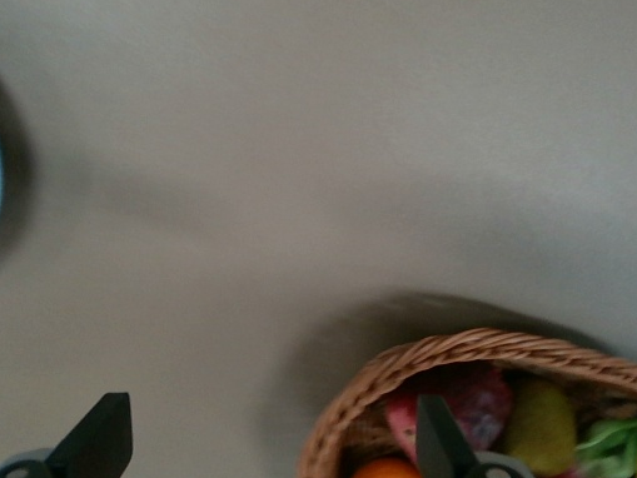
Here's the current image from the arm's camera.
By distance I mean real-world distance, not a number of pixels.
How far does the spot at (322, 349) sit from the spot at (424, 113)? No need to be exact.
191 mm.
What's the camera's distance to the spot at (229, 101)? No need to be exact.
326 mm.
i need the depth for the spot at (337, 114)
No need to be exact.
332 mm.
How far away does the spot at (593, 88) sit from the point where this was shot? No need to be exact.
336 mm.
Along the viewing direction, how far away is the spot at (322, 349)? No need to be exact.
379 mm.
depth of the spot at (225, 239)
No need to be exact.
351 mm.
